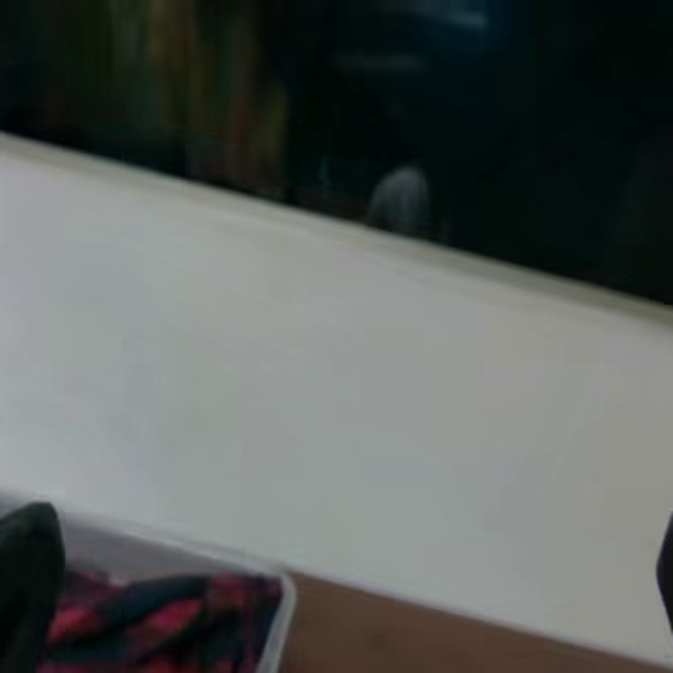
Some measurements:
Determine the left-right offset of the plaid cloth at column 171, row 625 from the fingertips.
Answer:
Left: 10.7 cm.
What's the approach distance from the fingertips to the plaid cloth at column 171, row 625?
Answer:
16.9 cm.
